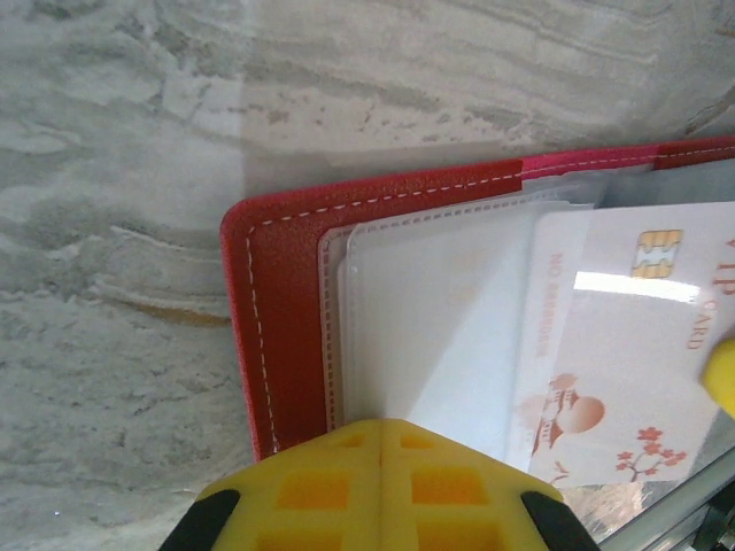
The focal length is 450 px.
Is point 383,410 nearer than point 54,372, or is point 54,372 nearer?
point 54,372

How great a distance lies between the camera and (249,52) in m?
0.062

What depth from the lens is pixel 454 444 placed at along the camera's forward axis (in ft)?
0.253

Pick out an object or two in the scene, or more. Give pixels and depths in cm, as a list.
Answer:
- holder (283, 332): 7.7 cm
- pale credit card (619, 344): 10.6 cm

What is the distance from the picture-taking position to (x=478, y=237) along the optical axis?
0.086 meters

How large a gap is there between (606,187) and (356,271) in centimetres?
6.3

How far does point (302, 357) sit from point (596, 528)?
193 mm

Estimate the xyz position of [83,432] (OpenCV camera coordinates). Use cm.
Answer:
(-4.7, 2.5, 7.2)

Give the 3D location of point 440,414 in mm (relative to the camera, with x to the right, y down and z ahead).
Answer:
(15, 31, 99)

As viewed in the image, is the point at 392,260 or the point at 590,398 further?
the point at 590,398

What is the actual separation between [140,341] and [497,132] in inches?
2.89

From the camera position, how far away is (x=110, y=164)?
0.059 metres

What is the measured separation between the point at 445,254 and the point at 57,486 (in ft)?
0.252

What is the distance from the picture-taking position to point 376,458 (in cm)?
7.2

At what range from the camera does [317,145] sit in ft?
0.234

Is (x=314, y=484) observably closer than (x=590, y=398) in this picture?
Yes

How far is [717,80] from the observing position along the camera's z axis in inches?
4.43

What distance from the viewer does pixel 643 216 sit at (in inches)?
3.57
